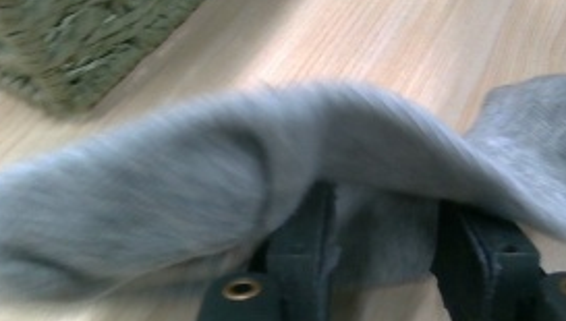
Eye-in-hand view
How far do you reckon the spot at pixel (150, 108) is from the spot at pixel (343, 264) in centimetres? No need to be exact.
roughly 7 centimeters
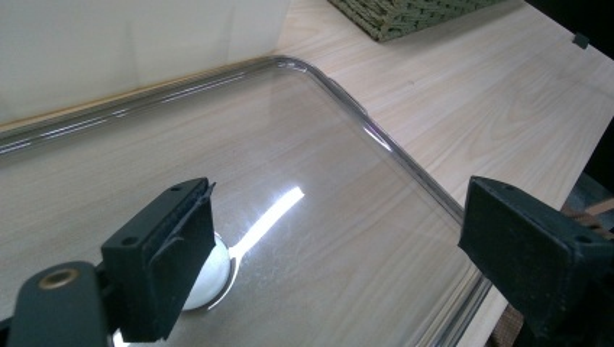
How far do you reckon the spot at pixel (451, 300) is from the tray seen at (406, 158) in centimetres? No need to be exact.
roughly 9 centimeters
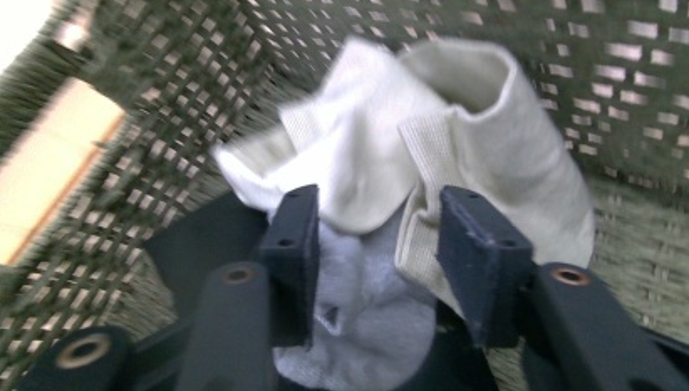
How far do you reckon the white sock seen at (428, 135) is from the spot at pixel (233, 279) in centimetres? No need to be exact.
roughly 8 centimeters
